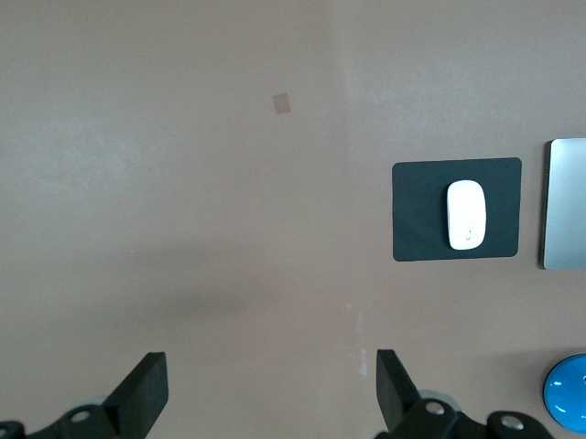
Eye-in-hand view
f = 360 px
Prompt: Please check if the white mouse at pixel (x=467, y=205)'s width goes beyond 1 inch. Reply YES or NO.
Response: YES

